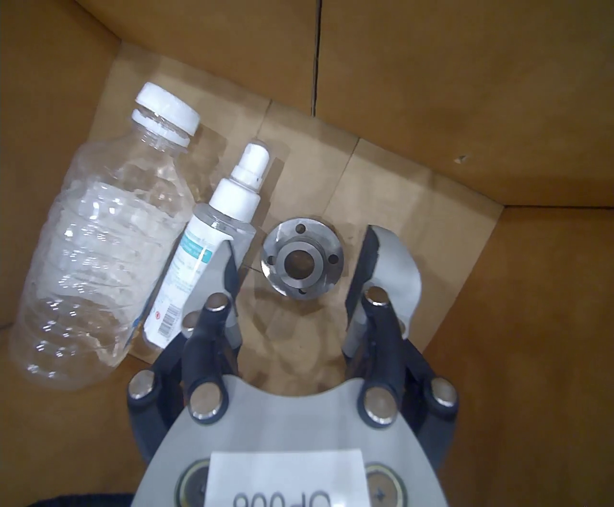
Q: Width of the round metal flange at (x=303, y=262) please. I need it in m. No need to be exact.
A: Probably around 0.05 m.
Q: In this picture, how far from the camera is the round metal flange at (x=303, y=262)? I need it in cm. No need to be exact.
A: 15 cm or so.
